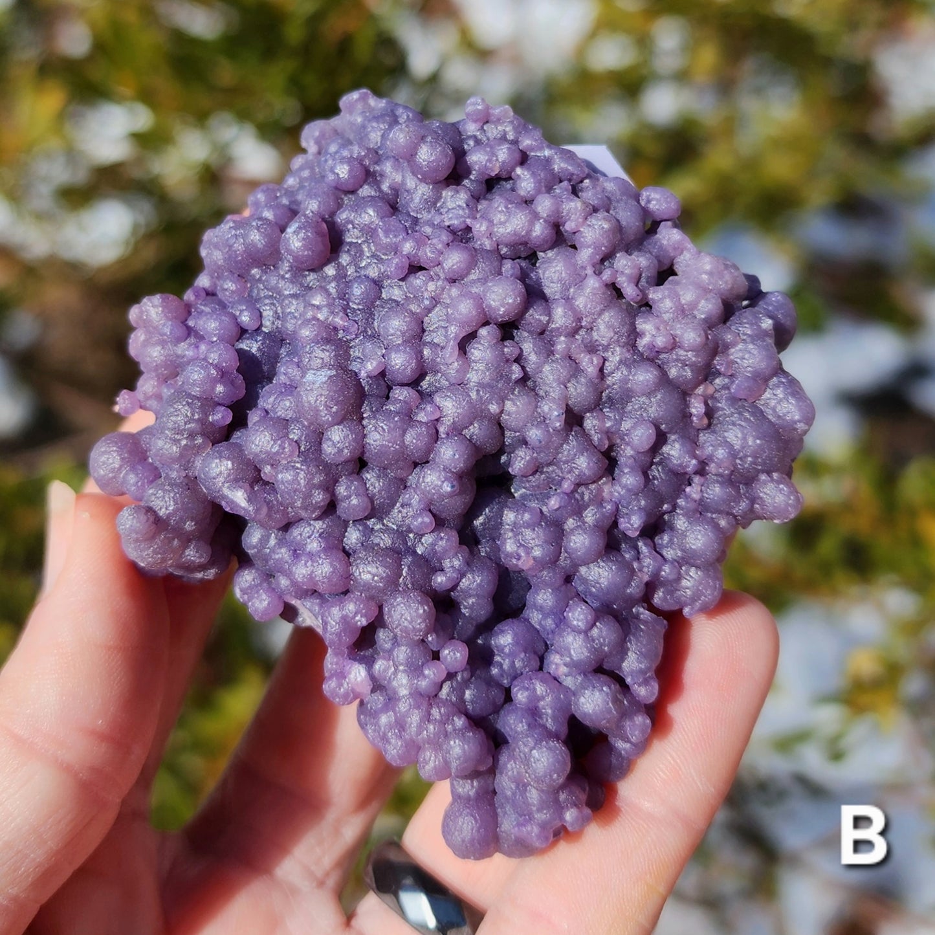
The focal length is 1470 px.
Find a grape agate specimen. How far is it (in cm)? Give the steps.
Pixel: (462, 444)
Endpoints: (310, 124), (624, 769)
Span in pixels = sqrt((624 - 310)^2 + (769 - 124)^2) = 717 px
Actual span: about 9.6 cm
Distance from the camera = focal length * actual span / span in pixels = 1470 * 9.6 / 717 = 19.7 cm
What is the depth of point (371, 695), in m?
0.20
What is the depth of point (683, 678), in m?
0.21
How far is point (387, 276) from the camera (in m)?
0.20
